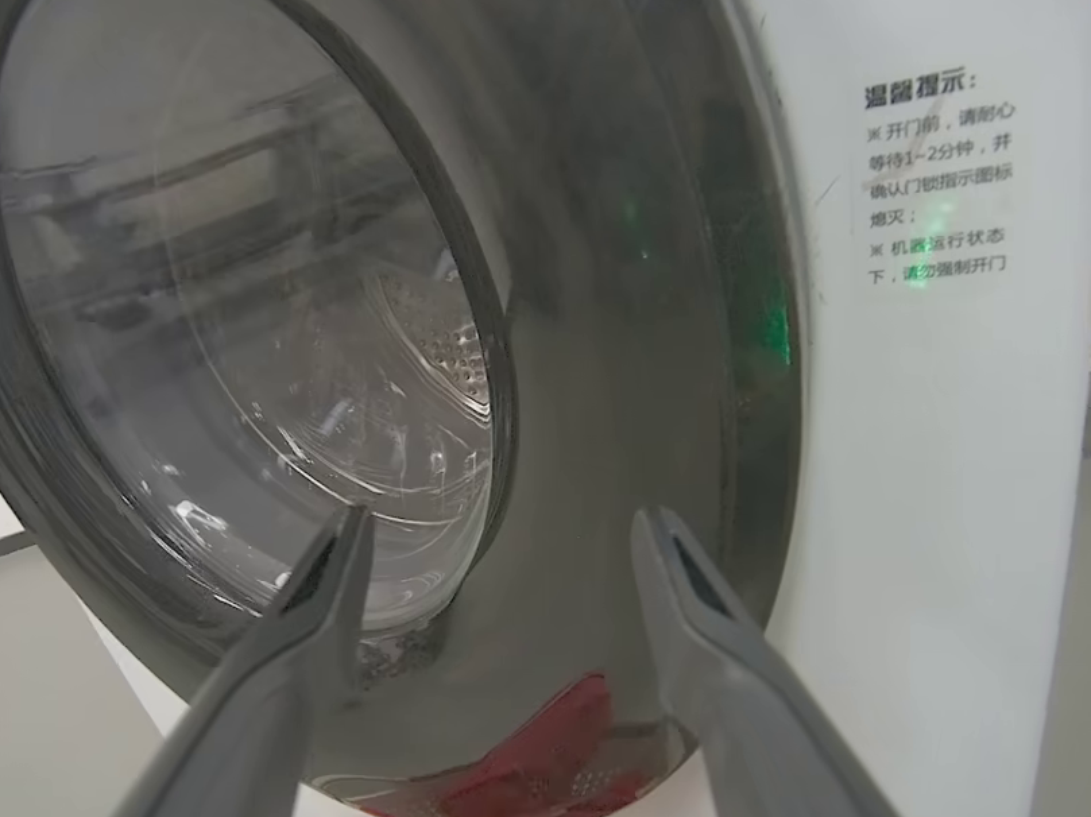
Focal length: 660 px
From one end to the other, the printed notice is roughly 5.0cm.
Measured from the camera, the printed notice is 15.1cm away.
